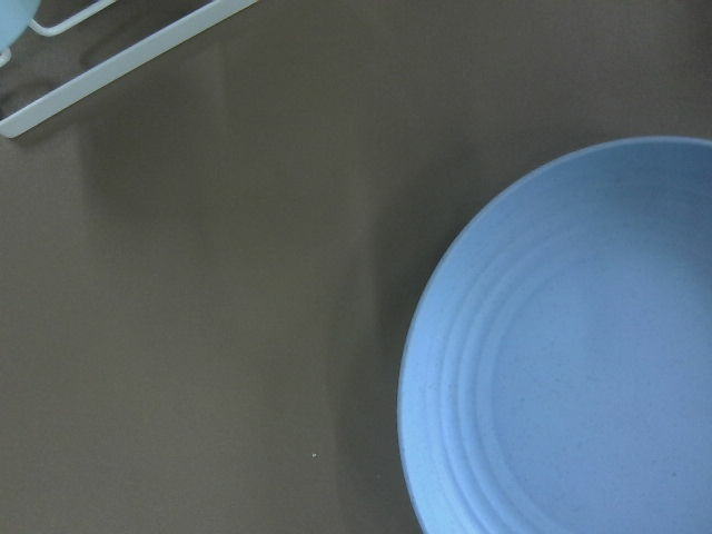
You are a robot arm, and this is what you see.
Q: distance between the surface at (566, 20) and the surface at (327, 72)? 118mm.
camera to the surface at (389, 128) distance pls 244mm.
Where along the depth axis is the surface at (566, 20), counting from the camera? 249mm.
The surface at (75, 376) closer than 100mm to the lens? No.
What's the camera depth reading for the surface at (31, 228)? 237mm.
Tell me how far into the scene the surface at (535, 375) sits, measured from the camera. 236mm.
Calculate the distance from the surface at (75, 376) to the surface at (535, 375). 209mm.
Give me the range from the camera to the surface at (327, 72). 245mm.
